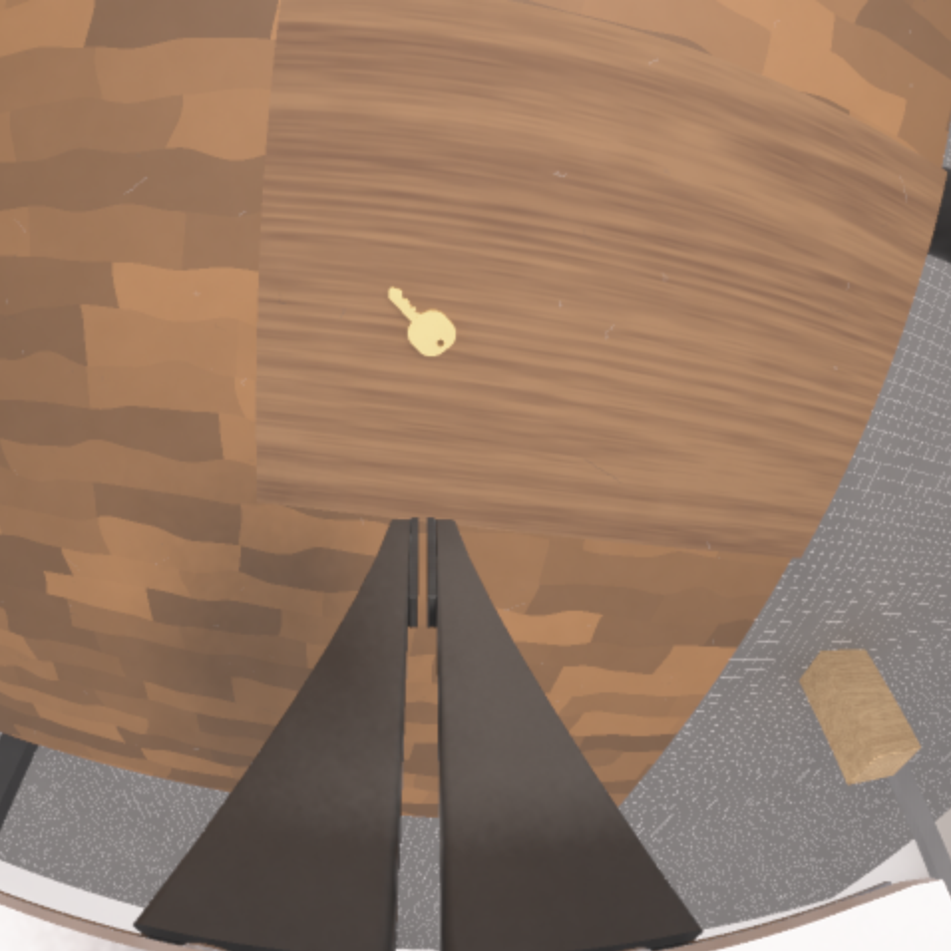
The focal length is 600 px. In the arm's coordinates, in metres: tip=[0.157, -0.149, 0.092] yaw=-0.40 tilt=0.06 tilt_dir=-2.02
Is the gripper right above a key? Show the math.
Key: pixel (424, 325)
Going straight down, the gripper lands at: (424, 300)
Offset right in the image: about 0.000 m
Offset up in the image: about -0.012 m
Image right, in the arm's axes = (cos(yaw), sin(yaw)) = (cos(-0.40), sin(-0.40)) = (0.921, -0.389)
Image up, in the arm's axes = (-sin(yaw), cos(yaw)) = (0.389, 0.921)
Move = offset right * image right + offset up * image up = 0.000 * (0.921, -0.389) + (-0.012) * (0.389, 0.921) = (-0.005, -0.011) m
Target = tip + move = (0.157, -0.149) + (-0.005, -0.011) = (0.152, -0.160) m
Length of the move = sqrt((-0.005)^2 + (-0.011)^2) = 0.012 m
Lined up (within 0.02 m)? 0.012 < 0.02, so yes
